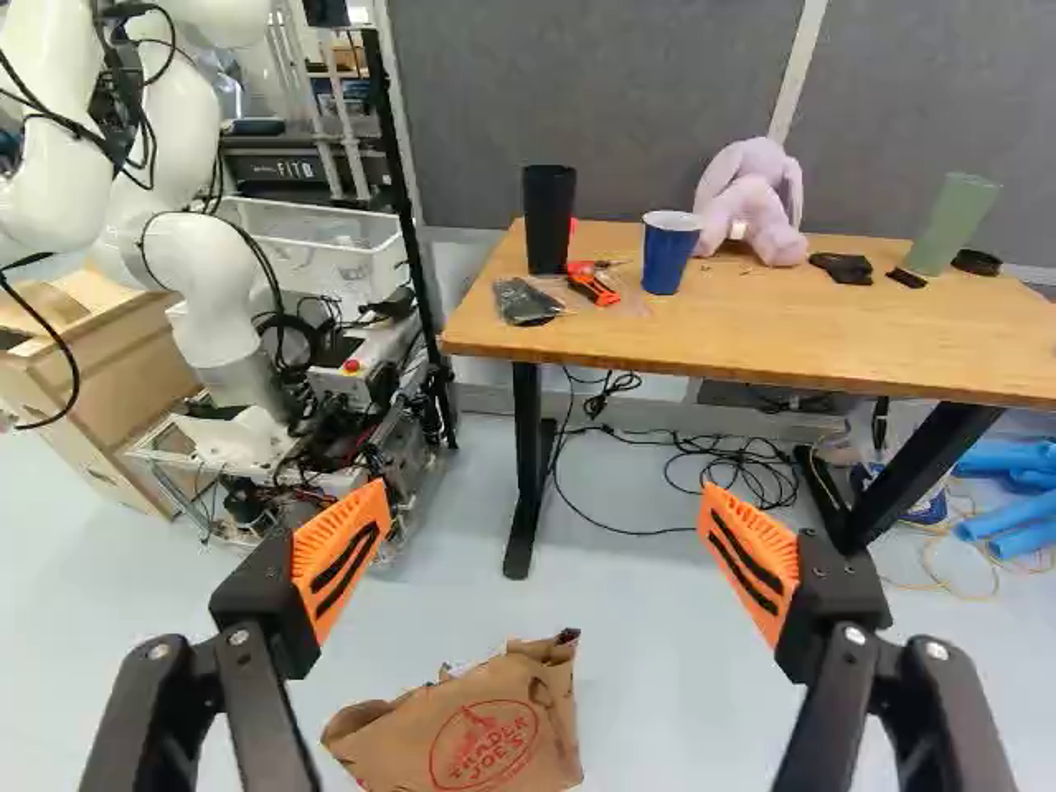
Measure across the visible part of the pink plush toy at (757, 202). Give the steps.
True size ≈ 21.1 cm
Edges: (693, 202), (802, 202)
Size in the image = 802 - 693 = 109 px
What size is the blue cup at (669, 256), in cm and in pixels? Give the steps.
True size ≈ 13.1 cm
Edges: (669, 294), (671, 212)
Size in the image = sqrt((671 - 669)^2 + (294 - 212)^2) = 82 px
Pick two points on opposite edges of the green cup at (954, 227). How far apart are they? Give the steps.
True size ≈ 7.5 cm
Edges: (931, 216), (971, 236)
Size in the image = sqrt((971 - 931)^2 + (236 - 216)^2) = 45 px
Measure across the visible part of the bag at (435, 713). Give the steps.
True size ≈ 35.2 cm
Edges: (331, 716), (574, 710)
Size in the image = sqrt((574 - 331)^2 + (716 - 710)^2) = 243 px
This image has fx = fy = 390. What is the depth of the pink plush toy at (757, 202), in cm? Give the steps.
Depth = focal length * true size / size in the image = 390 * 21.1 / 109 = 75.5 cm
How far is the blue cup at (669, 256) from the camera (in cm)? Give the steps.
Depth = focal length * true size / size in the image = 390 * 13.1 / 82 = 62.3 cm
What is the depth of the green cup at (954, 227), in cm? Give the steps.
Depth = focal length * true size / size in the image = 390 * 7.5 / 45 = 65.0 cm
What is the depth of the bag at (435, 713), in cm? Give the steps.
Depth = focal length * true size / size in the image = 390 * 35.2 / 243 = 56.5 cm
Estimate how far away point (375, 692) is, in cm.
78.7
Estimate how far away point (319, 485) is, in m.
0.718
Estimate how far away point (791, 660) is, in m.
0.116
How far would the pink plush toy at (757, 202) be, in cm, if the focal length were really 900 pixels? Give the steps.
Depth = focal length * true size / size in the image = 900 * 21.1 / 109 = 174.2 cm
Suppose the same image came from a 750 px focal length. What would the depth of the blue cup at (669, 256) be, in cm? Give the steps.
Depth = focal length * true size / size in the image = 750 * 13.1 / 82 = 119.8 cm
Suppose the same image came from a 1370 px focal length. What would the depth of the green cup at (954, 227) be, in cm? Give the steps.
Depth = focal length * true size / size in the image = 1370 * 7.5 / 45 = 228.3 cm
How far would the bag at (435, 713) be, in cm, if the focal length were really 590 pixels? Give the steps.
Depth = focal length * true size / size in the image = 590 * 35.2 / 243 = 85.5 cm
